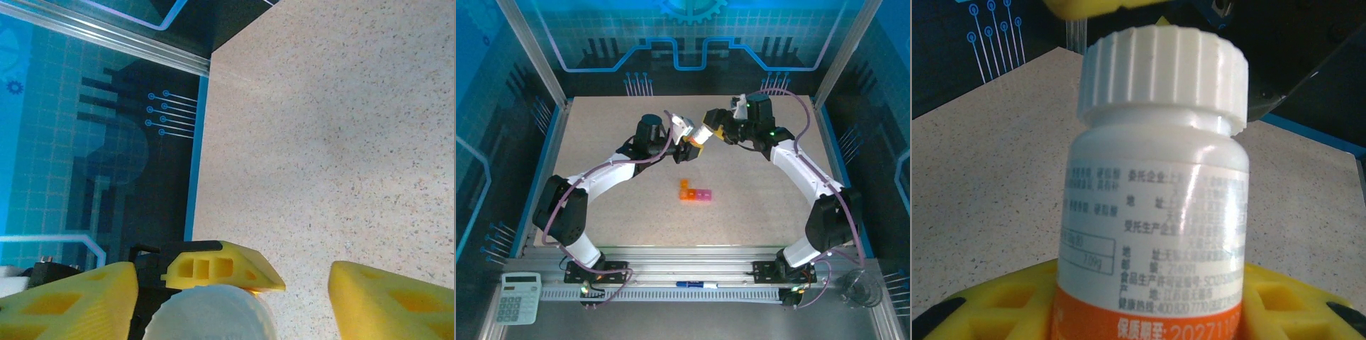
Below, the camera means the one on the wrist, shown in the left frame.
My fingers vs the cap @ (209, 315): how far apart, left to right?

Left 0.7 cm.

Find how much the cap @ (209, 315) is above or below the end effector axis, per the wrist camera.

Down 0.4 cm.

